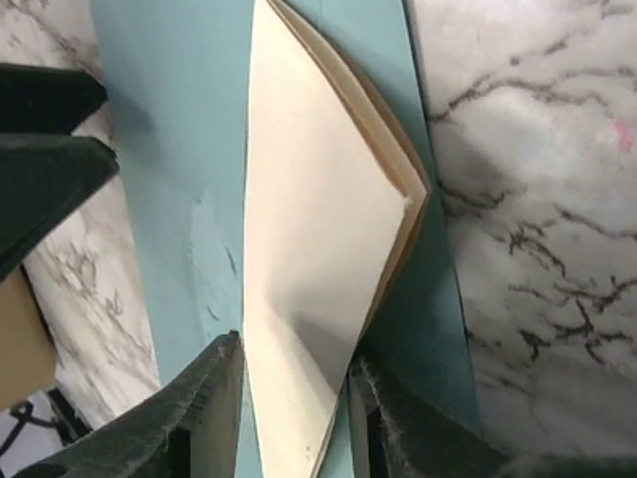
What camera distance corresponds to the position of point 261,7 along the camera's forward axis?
0.418 feet

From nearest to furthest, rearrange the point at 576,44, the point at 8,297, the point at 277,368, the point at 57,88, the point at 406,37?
1. the point at 576,44
2. the point at 406,37
3. the point at 277,368
4. the point at 57,88
5. the point at 8,297

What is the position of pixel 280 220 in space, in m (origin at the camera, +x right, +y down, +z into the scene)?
(-0.008, -0.004, 0.141)

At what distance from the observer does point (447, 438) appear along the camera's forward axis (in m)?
0.085

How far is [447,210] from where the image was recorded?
113 millimetres

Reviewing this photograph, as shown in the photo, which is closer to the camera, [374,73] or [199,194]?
[374,73]

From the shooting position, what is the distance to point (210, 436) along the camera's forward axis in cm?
10.7

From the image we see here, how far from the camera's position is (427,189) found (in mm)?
106

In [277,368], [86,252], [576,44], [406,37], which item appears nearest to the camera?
[576,44]

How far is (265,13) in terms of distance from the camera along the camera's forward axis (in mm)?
126

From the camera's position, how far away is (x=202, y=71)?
0.160 m

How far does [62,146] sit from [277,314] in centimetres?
7.3

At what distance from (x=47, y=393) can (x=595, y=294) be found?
24.06 inches

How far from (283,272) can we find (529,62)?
0.247ft

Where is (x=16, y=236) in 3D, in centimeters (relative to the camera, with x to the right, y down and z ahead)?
(-8.2, -0.1, 17.3)

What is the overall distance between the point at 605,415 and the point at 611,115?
49mm

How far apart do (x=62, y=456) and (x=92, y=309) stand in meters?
0.291

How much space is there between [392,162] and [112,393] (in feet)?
1.149

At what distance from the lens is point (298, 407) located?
0.163 meters

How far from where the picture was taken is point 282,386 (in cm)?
16.8

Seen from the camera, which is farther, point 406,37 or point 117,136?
point 117,136

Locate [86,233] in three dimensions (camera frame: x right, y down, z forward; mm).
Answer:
(-112, -3, 307)

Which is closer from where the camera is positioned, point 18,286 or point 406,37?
point 406,37
